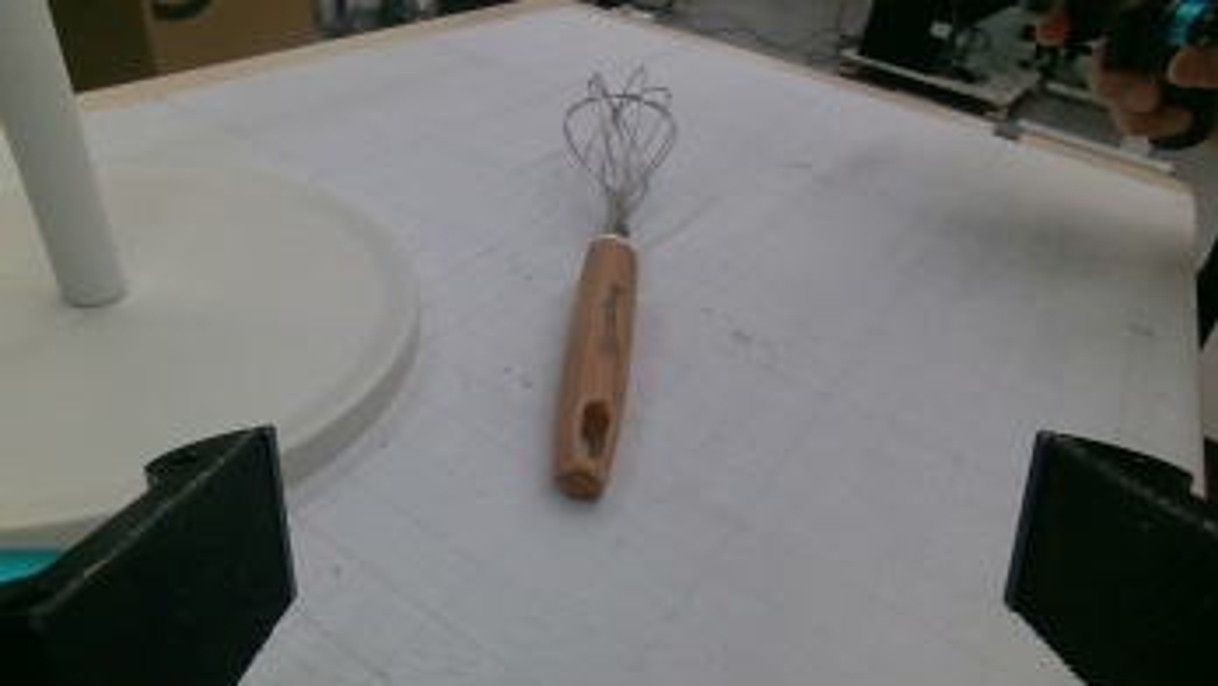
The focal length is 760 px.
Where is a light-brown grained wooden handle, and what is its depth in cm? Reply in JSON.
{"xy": [603, 327], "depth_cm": 26.2}
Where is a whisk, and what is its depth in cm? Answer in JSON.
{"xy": [617, 120], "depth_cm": 47.3}
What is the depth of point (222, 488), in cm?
8.1
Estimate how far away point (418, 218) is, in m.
0.34
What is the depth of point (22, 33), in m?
0.20
